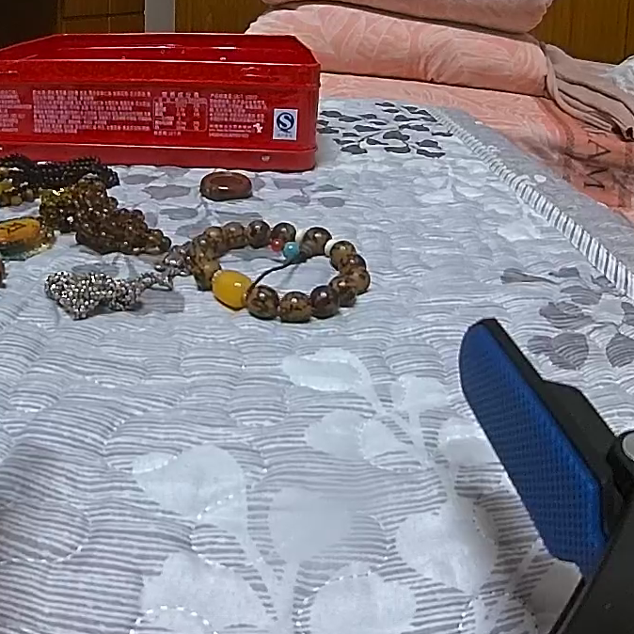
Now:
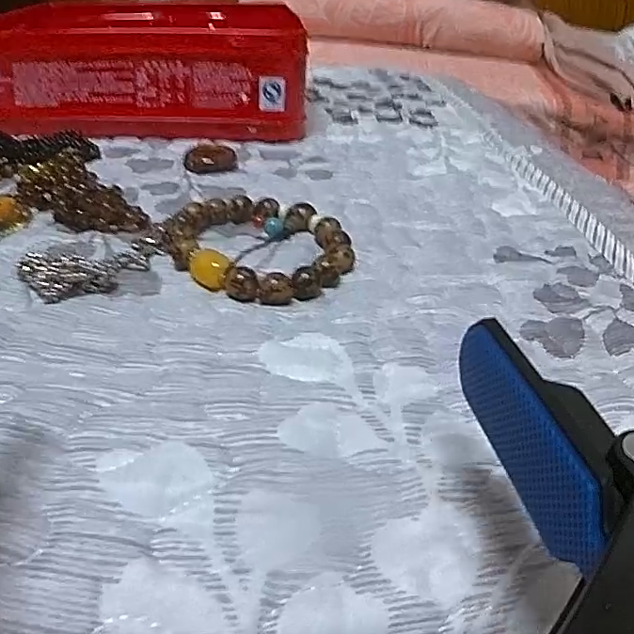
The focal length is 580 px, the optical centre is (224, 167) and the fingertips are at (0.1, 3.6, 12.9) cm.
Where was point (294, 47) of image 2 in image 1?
[307, 79]
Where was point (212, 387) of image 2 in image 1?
[239, 396]
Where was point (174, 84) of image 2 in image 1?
[190, 113]
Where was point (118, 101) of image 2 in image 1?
[135, 129]
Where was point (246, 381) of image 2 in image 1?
[271, 391]
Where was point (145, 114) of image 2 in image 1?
[161, 142]
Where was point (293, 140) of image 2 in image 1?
[306, 169]
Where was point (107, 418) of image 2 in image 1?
[141, 425]
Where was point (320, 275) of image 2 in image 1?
[337, 295]
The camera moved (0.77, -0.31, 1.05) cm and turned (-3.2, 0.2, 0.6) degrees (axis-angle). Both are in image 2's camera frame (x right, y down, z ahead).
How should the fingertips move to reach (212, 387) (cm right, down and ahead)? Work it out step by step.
Same point in image 1: (239, 396)
Lens distortion: too large to triangulate
Depth by eye: about 15.1 cm
Right of the camera: about -0.3 cm
Down from the camera: about 6.0 cm
Offset = (right, down, depth) - fingertips = (-0.3, 6.0, 15.1) - (0.1, 3.6, 12.9) = (-0.4, 2.4, 2.2) cm
Would closing now pinch that exact spot? no
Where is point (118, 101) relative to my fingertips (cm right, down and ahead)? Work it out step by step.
Same point in image 1: (135, 129)
Lens distortion: too large to triangulate
Depth by eye: about 35.7 cm
Right of the camera: about -6.7 cm
Down from the camera: about -4.2 cm
Offset = (right, down, depth) - fingertips = (-6.7, -4.2, 35.7) - (0.1, 3.6, 12.9) = (-6.8, -7.8, 22.8) cm
Would closing now pinch that exact spot? no
